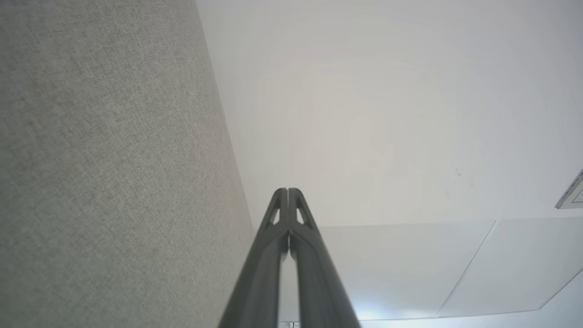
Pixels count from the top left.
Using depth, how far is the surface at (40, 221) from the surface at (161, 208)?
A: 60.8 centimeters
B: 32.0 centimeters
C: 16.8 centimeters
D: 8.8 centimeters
D
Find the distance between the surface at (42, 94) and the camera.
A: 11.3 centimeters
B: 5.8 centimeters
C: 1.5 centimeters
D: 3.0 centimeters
A
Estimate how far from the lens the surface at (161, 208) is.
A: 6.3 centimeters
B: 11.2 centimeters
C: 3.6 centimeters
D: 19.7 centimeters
D
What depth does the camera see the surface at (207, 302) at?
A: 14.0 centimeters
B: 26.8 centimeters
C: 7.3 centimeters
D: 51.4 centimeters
B
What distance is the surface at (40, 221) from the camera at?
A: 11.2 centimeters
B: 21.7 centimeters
A
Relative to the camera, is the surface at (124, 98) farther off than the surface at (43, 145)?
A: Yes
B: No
A
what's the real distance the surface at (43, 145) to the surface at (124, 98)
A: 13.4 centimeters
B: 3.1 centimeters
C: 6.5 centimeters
C
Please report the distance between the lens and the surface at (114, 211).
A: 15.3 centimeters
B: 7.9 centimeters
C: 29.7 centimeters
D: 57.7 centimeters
A
